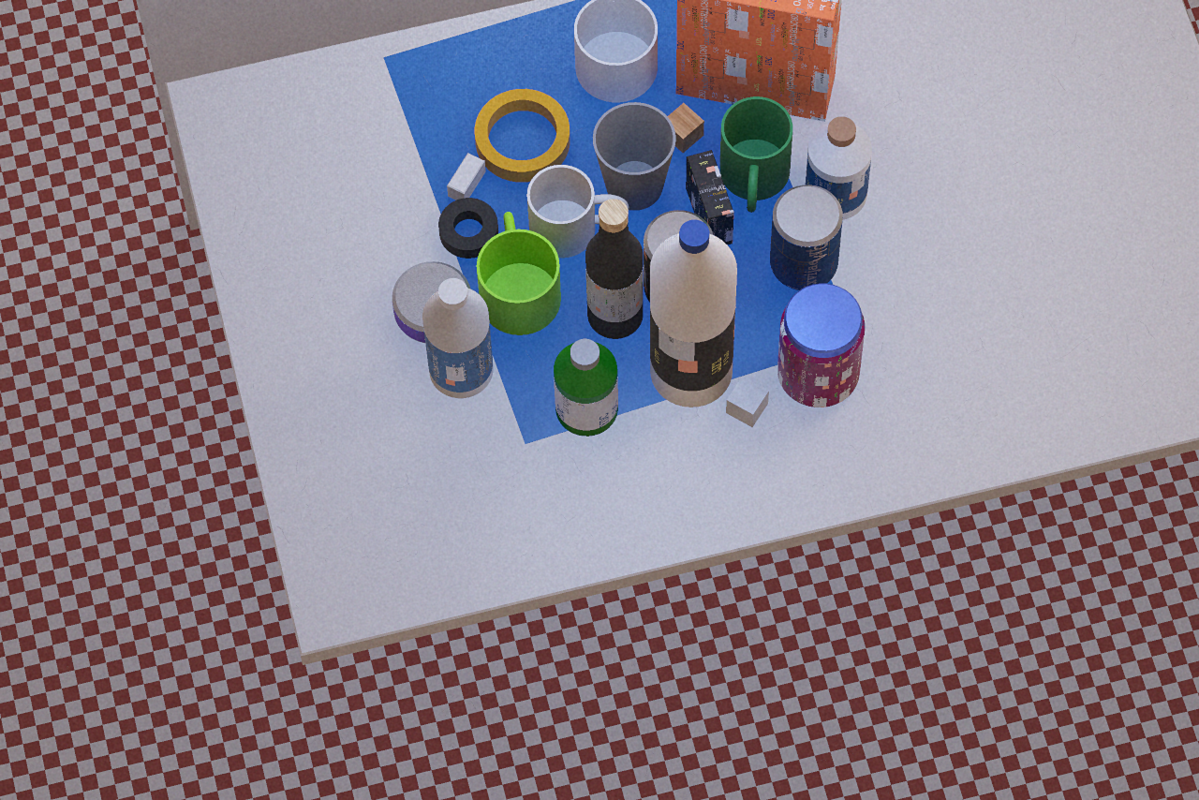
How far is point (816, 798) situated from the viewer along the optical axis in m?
4.472

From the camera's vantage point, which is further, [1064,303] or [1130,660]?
[1130,660]

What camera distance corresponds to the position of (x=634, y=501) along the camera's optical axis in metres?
3.910

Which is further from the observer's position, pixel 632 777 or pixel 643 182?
pixel 632 777

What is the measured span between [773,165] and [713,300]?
0.304 m

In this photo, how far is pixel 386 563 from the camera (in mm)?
3883

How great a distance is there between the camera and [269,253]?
404.1 centimetres

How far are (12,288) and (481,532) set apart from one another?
3.675 feet

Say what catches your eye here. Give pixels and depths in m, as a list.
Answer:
- block (747,401): 3.922 m

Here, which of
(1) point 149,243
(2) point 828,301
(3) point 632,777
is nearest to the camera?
(2) point 828,301

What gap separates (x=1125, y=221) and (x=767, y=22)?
0.455 metres

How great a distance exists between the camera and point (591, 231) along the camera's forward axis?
4.022 meters

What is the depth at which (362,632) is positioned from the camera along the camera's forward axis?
3850 millimetres

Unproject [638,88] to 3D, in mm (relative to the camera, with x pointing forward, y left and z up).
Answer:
(4102, -43, 342)

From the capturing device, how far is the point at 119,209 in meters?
4.828

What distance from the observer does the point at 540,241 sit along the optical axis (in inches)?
156.15

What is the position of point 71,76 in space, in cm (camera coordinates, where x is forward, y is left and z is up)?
(491.5, 69.5, 42.6)

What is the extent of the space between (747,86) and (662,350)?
0.371 metres
